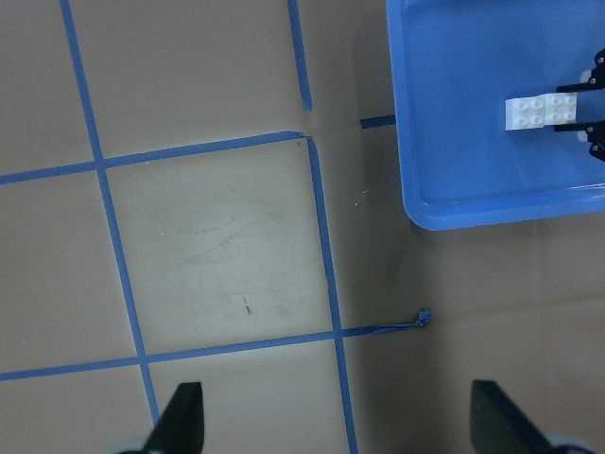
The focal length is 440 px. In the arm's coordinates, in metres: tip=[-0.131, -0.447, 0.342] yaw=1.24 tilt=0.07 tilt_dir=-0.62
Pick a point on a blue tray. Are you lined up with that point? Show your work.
Blue tray: at (465, 56)
Where the gripper would land: (322, 225)
Offset right in the picture ≈ 0.153 m
Offset up in the picture ≈ 0.184 m
Picture right, in the arm's axes = (cos(yaw), sin(yaw)) = (cos(1.24), sin(1.24)) = (0.325, 0.946)
Picture up, in the arm's axes = (-sin(yaw), cos(yaw)) = (-0.946, 0.325)
Move = offset right × picture right + offset up × picture up = 0.153 × (0.325, 0.946) + 0.184 × (-0.946, 0.325) = (-0.124, 0.205) m
Goal = tip + move = (-0.131, -0.447) + (-0.124, 0.205) = (-0.255, -0.242) m
Distance to move = √((-0.124)² + 0.205²) = 0.240 m
Lined up (within 0.02 m)? 0.240 ≥ 0.02, so no
